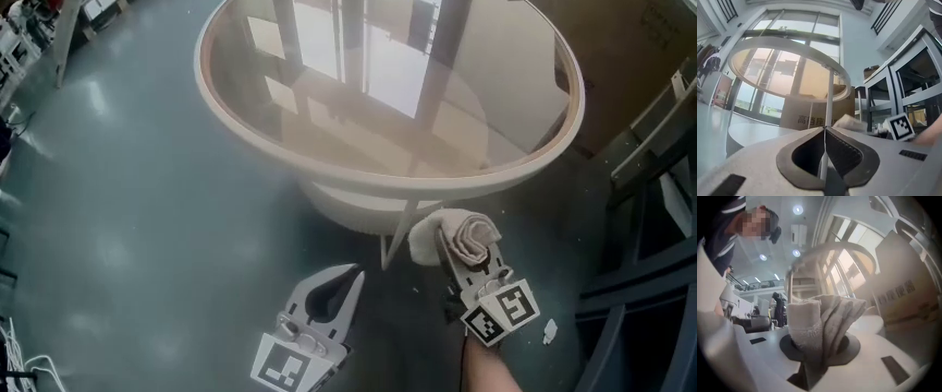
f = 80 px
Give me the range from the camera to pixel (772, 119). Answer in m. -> Approximately 1.66m
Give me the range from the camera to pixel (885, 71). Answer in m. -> Approximately 0.58m
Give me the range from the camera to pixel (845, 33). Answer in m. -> Approximately 2.09m
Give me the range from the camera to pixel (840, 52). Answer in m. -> Approximately 2.13m
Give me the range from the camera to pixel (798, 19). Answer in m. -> Approximately 2.47m
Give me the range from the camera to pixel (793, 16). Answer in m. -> Approximately 2.49m
